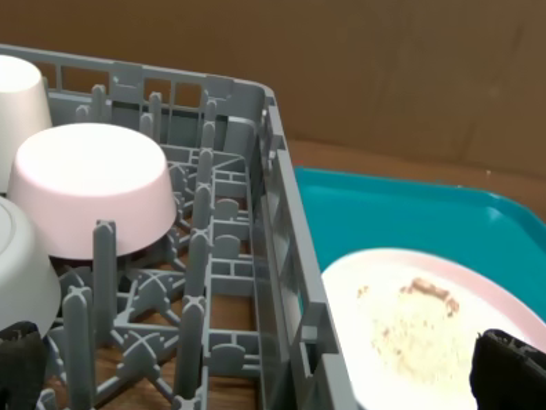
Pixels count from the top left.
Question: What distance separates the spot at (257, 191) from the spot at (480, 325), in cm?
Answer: 21.1 cm

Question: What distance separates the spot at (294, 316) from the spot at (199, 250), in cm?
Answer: 6.9 cm

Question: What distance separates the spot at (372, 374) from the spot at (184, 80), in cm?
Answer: 33.1 cm

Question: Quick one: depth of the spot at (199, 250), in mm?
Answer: 261 mm

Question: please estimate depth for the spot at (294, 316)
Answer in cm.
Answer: 23.2 cm

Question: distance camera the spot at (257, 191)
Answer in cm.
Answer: 40.1 cm

